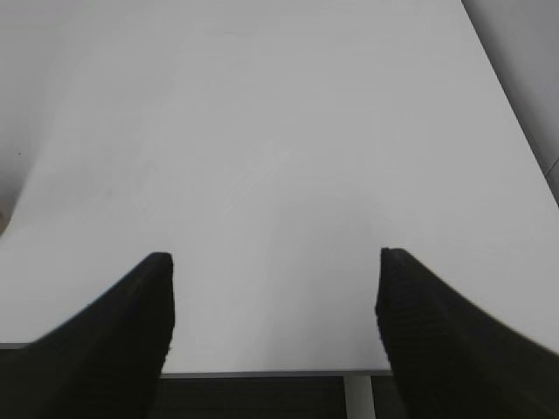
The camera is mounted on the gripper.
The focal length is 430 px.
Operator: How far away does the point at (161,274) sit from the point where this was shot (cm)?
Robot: Somewhere near 10.6 cm.
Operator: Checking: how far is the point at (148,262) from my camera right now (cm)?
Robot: Roughly 10.8 cm.
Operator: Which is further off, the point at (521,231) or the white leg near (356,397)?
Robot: the white leg near (356,397)
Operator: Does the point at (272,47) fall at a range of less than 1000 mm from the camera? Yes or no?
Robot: yes
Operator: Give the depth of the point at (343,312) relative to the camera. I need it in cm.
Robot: Roughly 34.9 cm.
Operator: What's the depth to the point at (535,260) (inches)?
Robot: The camera is 14.6 in from the point at (535,260).
